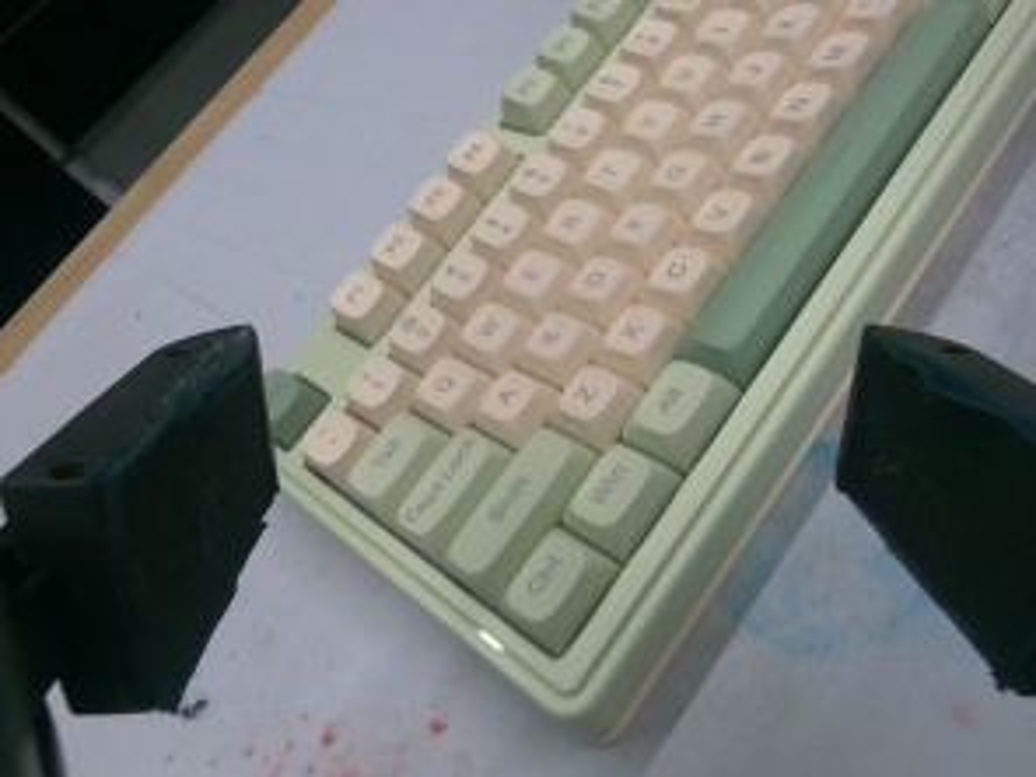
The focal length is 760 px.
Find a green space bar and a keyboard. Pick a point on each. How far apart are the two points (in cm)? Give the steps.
Green space bar: pixel (747, 316), depth: about 16.9 cm
Keyboard: pixel (551, 397), depth: about 18.5 cm
Difference in the image plane: about 4.6 cm
Depth difference = 18.5 - 16.9 = 1.6 cm
Straight-line distance = sqrt(difference in the image plane^2 + depth difference^2) = sqrt(4.6^2 + 1.6^2) = 4.9 cm
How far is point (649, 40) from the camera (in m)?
0.226
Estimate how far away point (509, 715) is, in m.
0.176
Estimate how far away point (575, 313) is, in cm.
19.4
